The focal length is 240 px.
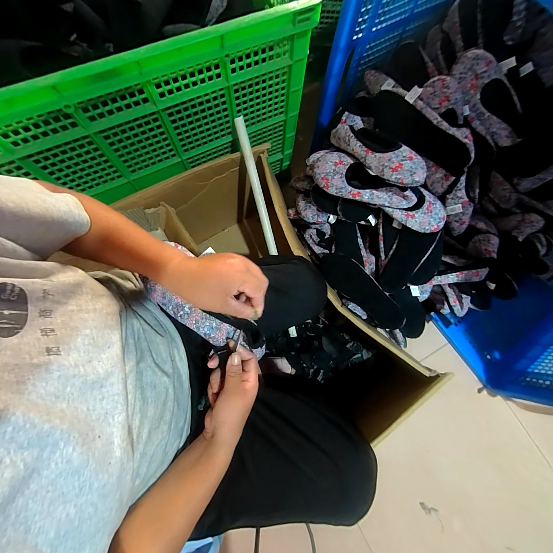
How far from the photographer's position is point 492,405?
2.572ft

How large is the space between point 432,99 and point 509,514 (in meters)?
1.187

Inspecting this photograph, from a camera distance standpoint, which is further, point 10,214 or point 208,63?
point 208,63

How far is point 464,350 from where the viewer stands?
816 mm

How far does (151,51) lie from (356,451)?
2.327 ft

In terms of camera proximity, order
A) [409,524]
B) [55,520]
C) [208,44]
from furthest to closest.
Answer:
[409,524]
[208,44]
[55,520]

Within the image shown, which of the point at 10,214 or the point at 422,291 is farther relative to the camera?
the point at 422,291

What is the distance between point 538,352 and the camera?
80.0cm

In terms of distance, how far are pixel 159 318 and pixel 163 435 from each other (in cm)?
16.3

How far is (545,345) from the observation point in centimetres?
81.6

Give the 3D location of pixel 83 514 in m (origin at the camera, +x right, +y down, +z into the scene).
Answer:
(-0.166, 0.204, 0.206)

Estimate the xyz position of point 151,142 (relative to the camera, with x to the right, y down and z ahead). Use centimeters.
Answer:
(-28.5, -30.7, 55.0)

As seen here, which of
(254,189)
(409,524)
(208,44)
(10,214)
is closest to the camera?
(10,214)

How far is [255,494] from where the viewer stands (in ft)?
1.107

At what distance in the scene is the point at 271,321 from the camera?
1.568 ft

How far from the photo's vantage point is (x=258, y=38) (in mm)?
465

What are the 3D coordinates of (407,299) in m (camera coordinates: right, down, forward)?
(0.364, 0.065, 0.669)

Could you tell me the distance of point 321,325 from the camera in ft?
2.554

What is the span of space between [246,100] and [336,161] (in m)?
0.262

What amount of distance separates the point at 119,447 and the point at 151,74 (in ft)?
1.860

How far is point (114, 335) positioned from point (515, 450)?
1164mm

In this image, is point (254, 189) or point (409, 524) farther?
point (409, 524)

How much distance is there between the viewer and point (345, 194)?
0.597m
